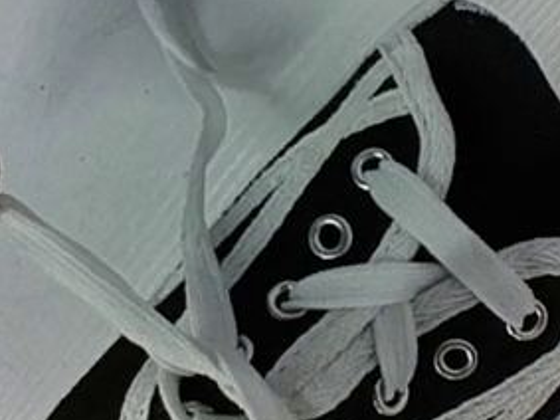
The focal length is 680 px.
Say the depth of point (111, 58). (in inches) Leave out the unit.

8.7

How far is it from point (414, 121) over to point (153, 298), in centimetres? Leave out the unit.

12.2

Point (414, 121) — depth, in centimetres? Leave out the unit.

13.1

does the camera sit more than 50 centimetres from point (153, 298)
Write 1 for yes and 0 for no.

0

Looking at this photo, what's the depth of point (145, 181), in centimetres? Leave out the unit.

21.7

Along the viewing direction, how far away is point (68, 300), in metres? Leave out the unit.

0.236

